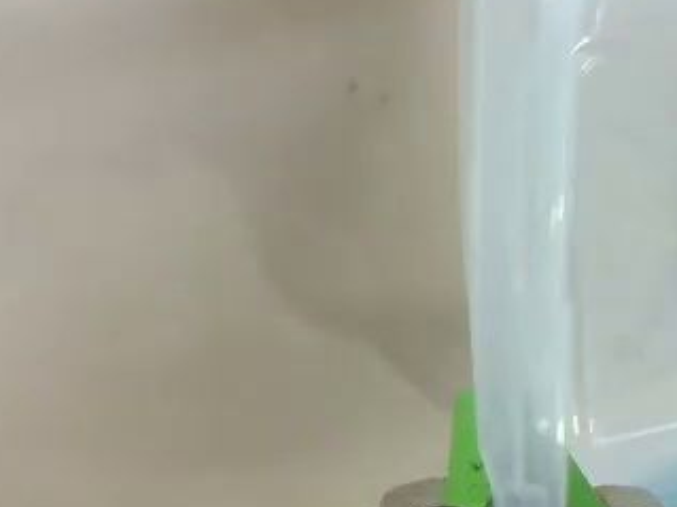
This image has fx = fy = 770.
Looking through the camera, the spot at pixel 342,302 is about 21.2 centimetres away.
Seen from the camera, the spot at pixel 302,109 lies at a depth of 19.0 centimetres.
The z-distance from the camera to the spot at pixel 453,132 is 19.9 centimetres.
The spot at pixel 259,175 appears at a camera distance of 19.4 centimetres.
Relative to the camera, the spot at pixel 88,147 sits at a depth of 18.3 centimetres.
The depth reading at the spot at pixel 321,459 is 22.9 centimetres.
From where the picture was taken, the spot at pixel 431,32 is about 18.9 centimetres away.
